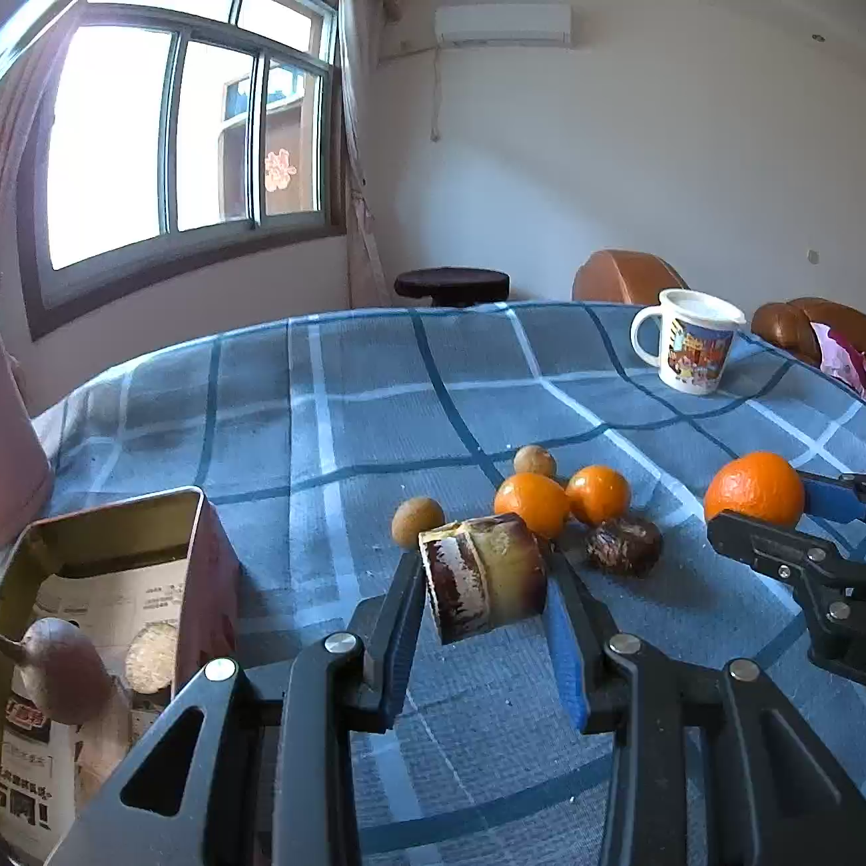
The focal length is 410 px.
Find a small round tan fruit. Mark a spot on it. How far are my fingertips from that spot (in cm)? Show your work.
Where the fingertips would meet: at (475, 566), depth ≈ 13.1 cm
Small round tan fruit: at (420, 515), depth ≈ 20.4 cm
Forward = object depth - fingertip depth = 20.4 - 13.1 = 7.3 cm
Right of the fingertips ≈ -2.8 cm
Down from the fingertips ≈ -0.6 cm
Distance = √(forward² + right² + down²) = √(7.3² + (-2.8)² + (-0.6)²) = 7.8 cm
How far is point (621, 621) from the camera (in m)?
0.17
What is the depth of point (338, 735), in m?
0.06
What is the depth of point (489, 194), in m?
2.08
